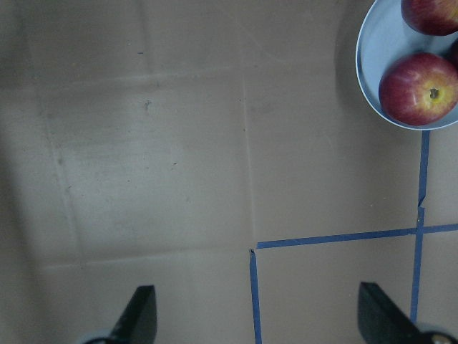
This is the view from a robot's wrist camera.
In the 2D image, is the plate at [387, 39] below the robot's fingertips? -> No.
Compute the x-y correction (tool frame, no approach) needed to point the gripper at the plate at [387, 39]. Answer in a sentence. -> For the TCP to aim directly at the plate, the required in-plane correction is 6.9 inches right and 7.7 inches up.
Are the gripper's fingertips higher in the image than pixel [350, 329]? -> Yes.
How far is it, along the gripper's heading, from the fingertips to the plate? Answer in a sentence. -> Ignoring sideways offset, the plate is ahead of the fingertips along the gripper's pointing direction by 9.9 inches.
